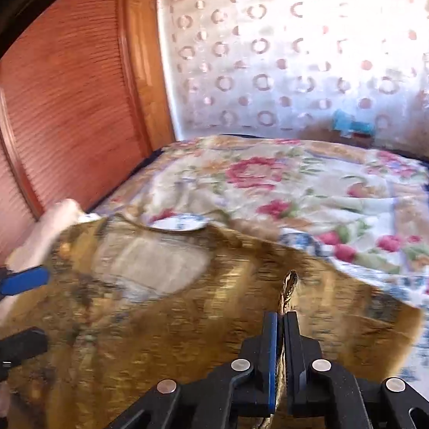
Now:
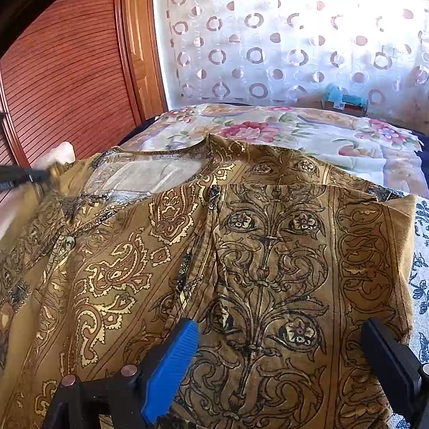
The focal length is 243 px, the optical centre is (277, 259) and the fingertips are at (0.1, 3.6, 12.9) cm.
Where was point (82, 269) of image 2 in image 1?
[107, 376]
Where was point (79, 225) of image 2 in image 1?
[94, 322]
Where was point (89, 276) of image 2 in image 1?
[116, 385]
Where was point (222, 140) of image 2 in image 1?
[224, 231]
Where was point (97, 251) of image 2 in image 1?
[118, 356]
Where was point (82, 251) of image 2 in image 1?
[104, 354]
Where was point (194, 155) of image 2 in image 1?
[198, 239]
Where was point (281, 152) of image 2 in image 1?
[285, 252]
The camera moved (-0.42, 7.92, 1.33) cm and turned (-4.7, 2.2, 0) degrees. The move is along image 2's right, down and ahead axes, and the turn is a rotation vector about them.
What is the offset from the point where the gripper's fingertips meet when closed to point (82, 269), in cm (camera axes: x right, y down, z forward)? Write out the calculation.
In image 1: (107, 376)
Lens distortion: too large to triangulate
Depth: about 13.8 cm
Right of the camera: about -14.6 cm
Down from the camera: about 0.7 cm
Offset = (right, down, depth) - fingertips = (-14.6, 0.7, 13.8) - (0.1, 3.6, 12.9) = (-14.7, -2.9, 0.9) cm
Between the fingers? no
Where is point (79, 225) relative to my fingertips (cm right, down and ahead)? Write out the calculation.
In image 1: (94, 322)
Lens distortion: too large to triangulate
Depth: about 17.1 cm
Right of the camera: about -18.7 cm
Down from the camera: about -3.2 cm
Offset = (right, down, depth) - fingertips = (-18.7, -3.2, 17.1) - (0.1, 3.6, 12.9) = (-18.8, -6.8, 4.2) cm
Between the fingers? no
